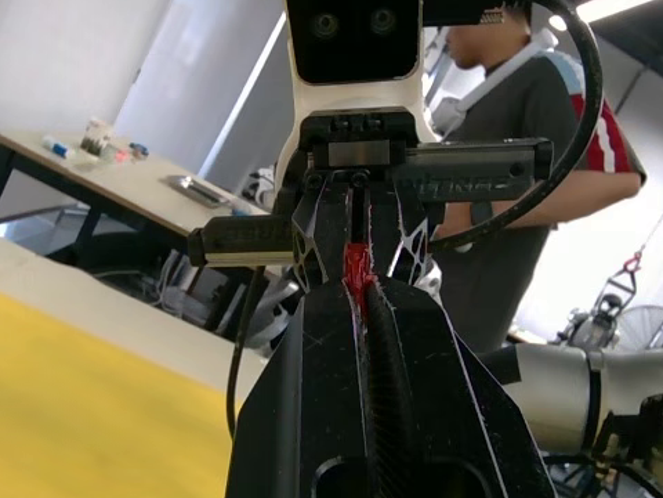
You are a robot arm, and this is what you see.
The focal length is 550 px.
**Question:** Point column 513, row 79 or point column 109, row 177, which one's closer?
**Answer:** point column 513, row 79

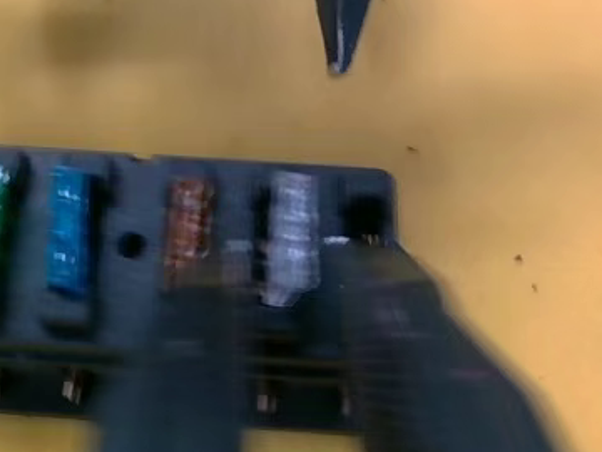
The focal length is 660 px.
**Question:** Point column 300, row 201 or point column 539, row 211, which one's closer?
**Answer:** point column 300, row 201

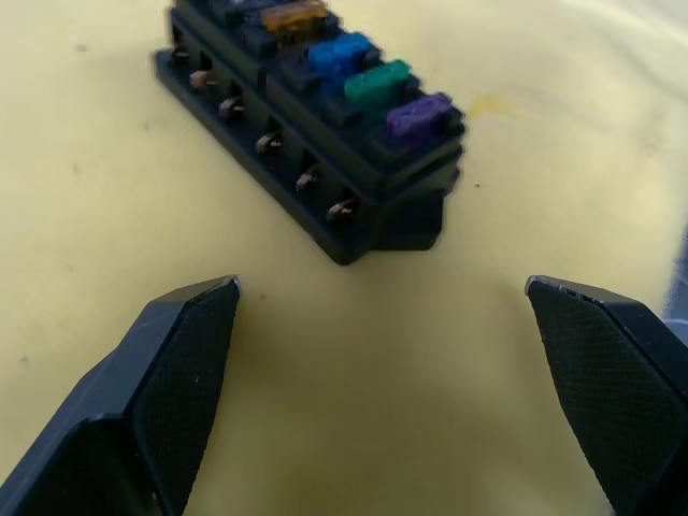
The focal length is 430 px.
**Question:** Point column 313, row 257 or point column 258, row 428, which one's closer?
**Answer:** point column 258, row 428

